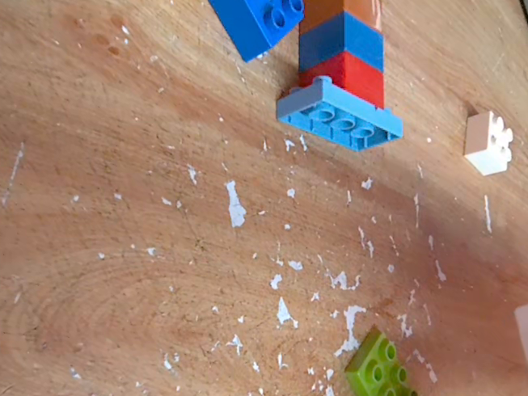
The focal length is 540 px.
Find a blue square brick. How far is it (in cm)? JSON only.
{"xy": [342, 35], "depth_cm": 26.3}
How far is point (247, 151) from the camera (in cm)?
25.3
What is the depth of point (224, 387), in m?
0.232
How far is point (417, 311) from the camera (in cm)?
34.1
